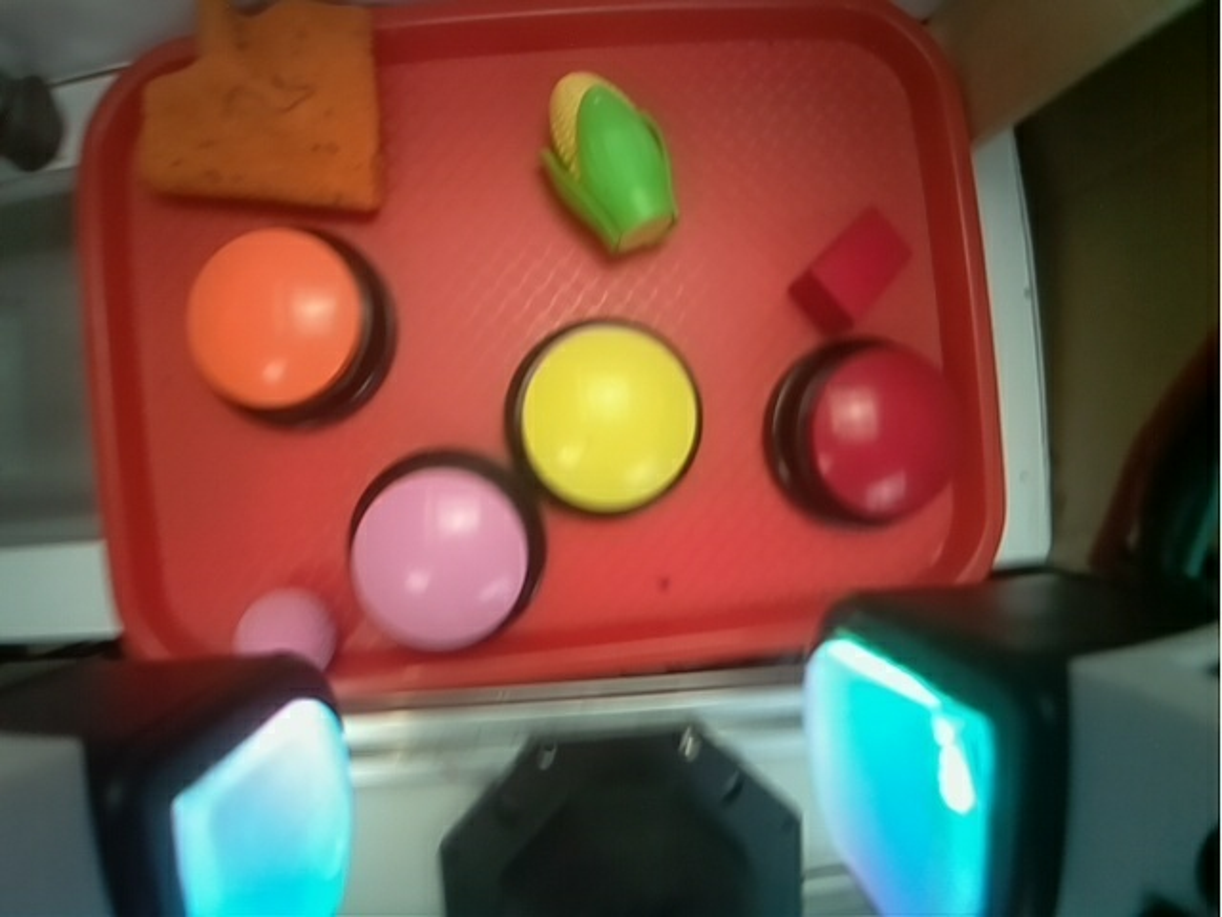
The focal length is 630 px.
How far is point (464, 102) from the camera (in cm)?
28.3
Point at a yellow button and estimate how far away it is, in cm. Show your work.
Position in the image: (608, 405)
Edge pixels: (555, 338), (658, 493)
Size in the image = √((658 − 555)² + (493 − 338)²) = 186 px
True size ≈ 7.6 cm
Distance = focal length × true size ÷ size in the image = 630 × 7.6 ÷ 186 = 25.7 cm
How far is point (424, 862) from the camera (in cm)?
27.6
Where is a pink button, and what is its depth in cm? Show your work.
Position in the image: (447, 553)
Edge pixels: (373, 620), (509, 494)
Size in the image = √((509 − 373)² + (620 − 494)²) = 185 px
True size ≈ 7.5 cm
Distance = focal length × true size ÷ size in the image = 630 × 7.5 ÷ 185 = 25.5 cm
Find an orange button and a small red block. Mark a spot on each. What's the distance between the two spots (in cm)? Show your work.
Orange button: pixel (277, 300), depth ≈ 24.2 cm
Small red block: pixel (860, 266), depth ≈ 27.9 cm
Difference across the image ≈ 24.6 cm
Depth difference = 27.9 − 24.2 = 3.7 cm
Straight-line distance = √(difference across the image² + depth difference²) = √(24.6² + 3.7²) = 24.9 cm
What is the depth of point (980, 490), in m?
0.29
